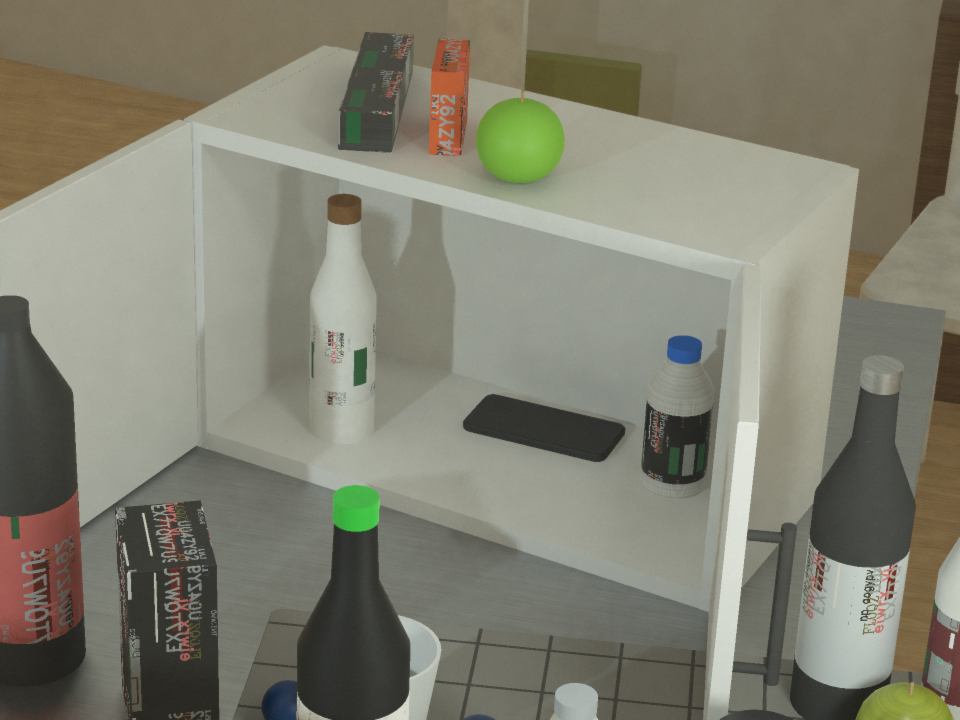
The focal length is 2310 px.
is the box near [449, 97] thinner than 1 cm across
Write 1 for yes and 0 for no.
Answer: 0
